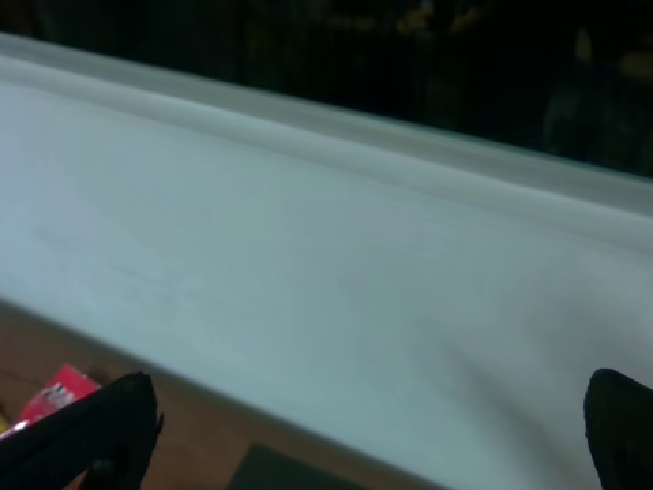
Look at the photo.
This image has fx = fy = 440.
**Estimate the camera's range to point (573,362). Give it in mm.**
345 millimeters

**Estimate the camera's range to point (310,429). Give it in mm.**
550 millimeters

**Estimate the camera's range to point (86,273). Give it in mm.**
590 millimeters

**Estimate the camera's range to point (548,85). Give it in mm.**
306 millimeters

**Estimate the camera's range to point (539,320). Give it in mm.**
339 millimeters

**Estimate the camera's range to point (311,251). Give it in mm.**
407 millimeters

